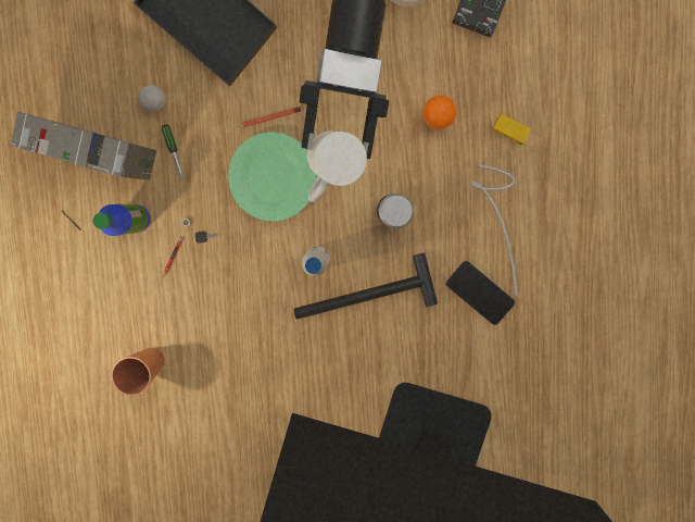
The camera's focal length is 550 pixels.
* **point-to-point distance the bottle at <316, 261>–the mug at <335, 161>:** 326 mm
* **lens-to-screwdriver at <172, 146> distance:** 1130 mm
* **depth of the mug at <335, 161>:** 728 mm
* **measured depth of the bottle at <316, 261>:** 1022 mm
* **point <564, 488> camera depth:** 1216 mm
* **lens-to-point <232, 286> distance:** 1177 mm
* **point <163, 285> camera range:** 1178 mm
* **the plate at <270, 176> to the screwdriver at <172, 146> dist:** 210 mm
